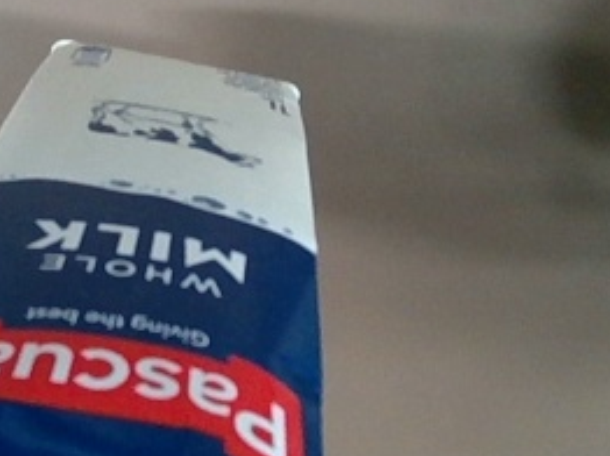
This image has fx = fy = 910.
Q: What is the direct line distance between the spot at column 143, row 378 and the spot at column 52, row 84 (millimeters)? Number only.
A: 106
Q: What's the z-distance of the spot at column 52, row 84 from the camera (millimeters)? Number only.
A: 201
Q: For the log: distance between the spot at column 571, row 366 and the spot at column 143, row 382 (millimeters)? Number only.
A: 350
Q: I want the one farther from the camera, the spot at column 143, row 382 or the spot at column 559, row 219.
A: spot at column 559, row 219
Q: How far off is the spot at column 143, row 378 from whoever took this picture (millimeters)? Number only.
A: 118
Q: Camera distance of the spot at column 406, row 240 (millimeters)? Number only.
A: 396
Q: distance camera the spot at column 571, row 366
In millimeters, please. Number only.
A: 435
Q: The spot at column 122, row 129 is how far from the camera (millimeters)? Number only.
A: 183
